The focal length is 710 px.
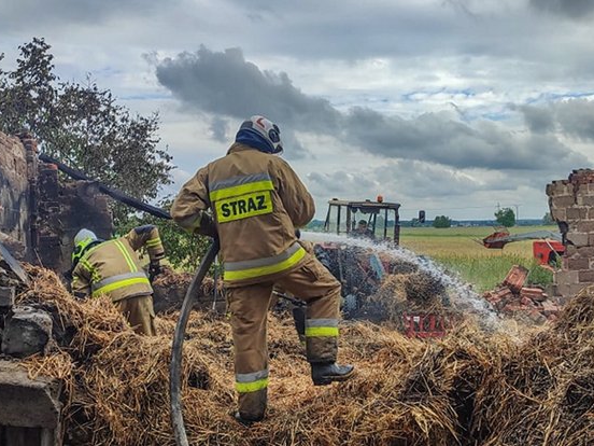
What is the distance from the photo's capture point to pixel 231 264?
4568 millimetres

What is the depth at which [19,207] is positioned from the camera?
9.93m

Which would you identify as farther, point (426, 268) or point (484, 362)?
point (426, 268)

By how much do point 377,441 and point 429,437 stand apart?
31 centimetres

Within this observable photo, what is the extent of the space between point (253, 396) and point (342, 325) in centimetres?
477

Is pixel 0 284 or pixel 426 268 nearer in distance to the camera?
pixel 0 284

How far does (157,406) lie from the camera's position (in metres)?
4.66

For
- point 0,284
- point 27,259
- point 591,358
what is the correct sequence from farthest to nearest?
point 27,259, point 0,284, point 591,358

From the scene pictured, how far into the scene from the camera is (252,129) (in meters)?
4.79

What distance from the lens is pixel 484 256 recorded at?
27.8 metres

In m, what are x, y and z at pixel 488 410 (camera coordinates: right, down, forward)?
(1.12, 1.10, 4.08)

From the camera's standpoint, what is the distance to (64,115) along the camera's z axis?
50.5 ft

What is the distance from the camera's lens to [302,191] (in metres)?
4.78

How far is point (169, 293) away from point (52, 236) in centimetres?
198

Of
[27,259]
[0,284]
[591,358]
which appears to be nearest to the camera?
[591,358]

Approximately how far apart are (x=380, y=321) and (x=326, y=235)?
358cm

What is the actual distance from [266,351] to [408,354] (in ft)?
3.12

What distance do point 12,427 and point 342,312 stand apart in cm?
648

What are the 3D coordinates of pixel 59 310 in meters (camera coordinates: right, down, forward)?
(-1.62, 0.60, 4.99)

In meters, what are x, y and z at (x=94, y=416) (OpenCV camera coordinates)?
(-1.27, 1.21, 4.55)

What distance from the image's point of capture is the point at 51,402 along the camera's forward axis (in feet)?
14.0

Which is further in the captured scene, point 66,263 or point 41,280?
point 66,263

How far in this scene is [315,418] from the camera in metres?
4.42
